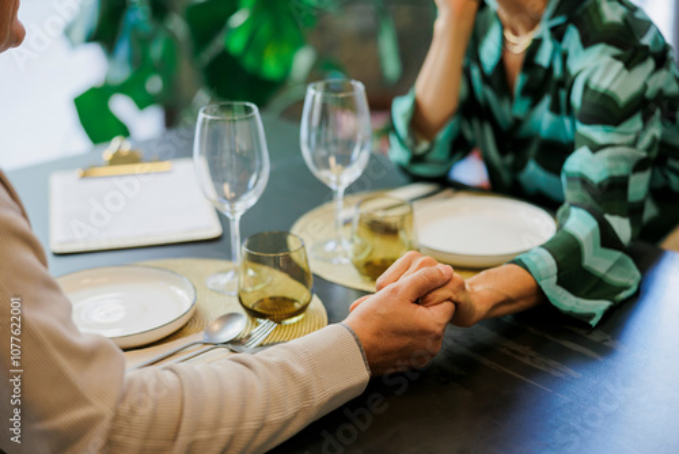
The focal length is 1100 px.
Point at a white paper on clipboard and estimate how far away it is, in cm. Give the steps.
Location: (129, 210)
Edges: (50, 214), (212, 207)
Apparent span = sqrt((212 - 50)**2 + (214 - 207)**2) = 162 px
Actual span ~ 22.6 cm
Depth = focal length * actual span / apparent span = 1100 * 22.6 / 162 = 153.5 cm
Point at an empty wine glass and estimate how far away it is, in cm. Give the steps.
Location: (231, 170)
Edges: (230, 294), (231, 102)
Apparent span = sqrt((231 - 230)**2 + (294 - 102)**2) = 192 px
Actual span ~ 22.3 cm
Depth = focal length * actual span / apparent span = 1100 * 22.3 / 192 = 127.8 cm
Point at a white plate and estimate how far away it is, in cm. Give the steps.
Location: (481, 230)
Edges: (417, 231), (556, 227)
Apparent span = sqrt((556 - 417)**2 + (231 - 227)**2) = 139 px
Actual span ~ 18.4 cm
Depth = focal length * actual span / apparent span = 1100 * 18.4 / 139 = 145.6 cm
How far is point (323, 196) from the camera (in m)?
1.575
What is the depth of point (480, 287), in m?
1.234
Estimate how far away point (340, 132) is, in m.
1.388
